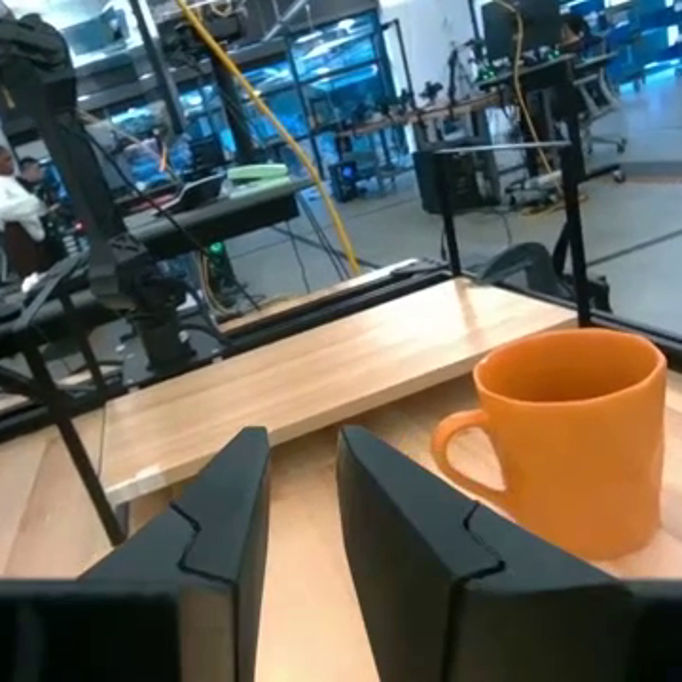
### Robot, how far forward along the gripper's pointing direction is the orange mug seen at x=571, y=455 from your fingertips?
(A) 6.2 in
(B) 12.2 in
A

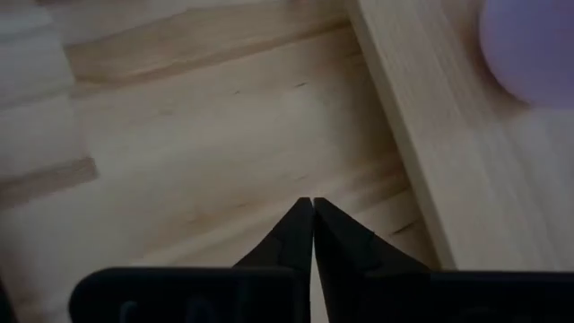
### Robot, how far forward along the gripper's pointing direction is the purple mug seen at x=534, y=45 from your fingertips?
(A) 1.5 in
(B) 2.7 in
A

